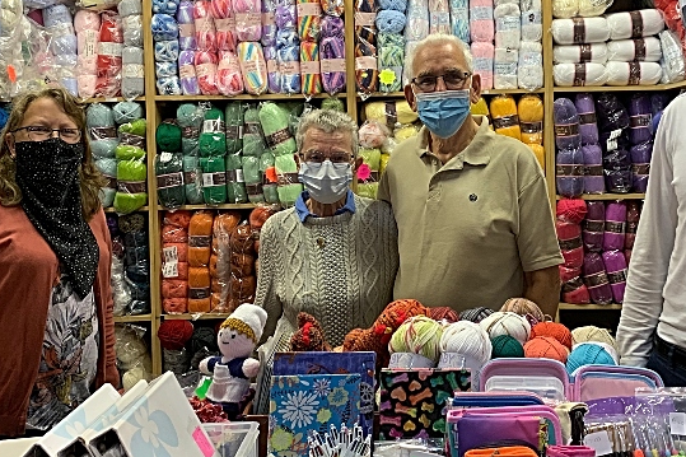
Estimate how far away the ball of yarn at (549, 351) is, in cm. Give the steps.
Edge pixels: (523, 345), (569, 352)
Actual size: about 9.3 cm
Size in pixels = sqrt((569 - 523)^2 + (352 - 345)^2) = 47 px
Focal length: about 850 px
Depth = focal length * actual size / size in pixels = 850 * 9.3 / 47 = 168.2 cm
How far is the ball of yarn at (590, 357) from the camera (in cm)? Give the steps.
Edge pixels: (565, 366), (615, 354)
Actual size: about 10.3 cm
Size in pixels = sqrt((615 - 565)^2 + (366 - 354)^2) = 51 px
Depth = focal length * actual size / size in pixels = 850 * 10.3 / 51 = 171.7 cm
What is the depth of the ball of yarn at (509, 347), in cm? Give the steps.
Edge pixels: (491, 350), (524, 350)
Actual size: about 6.5 cm
Size in pixels = 524 - 491 = 33 px
Depth = focal length * actual size / size in pixels = 850 * 6.5 / 33 = 167.4 cm
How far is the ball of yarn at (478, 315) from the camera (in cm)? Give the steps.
Edge pixels: (459, 314), (492, 314)
Actual size: about 7.6 cm
Size in pixels = 492 - 459 = 33 px
Depth = focal length * actual size / size in pixels = 850 * 7.6 / 33 = 195.8 cm
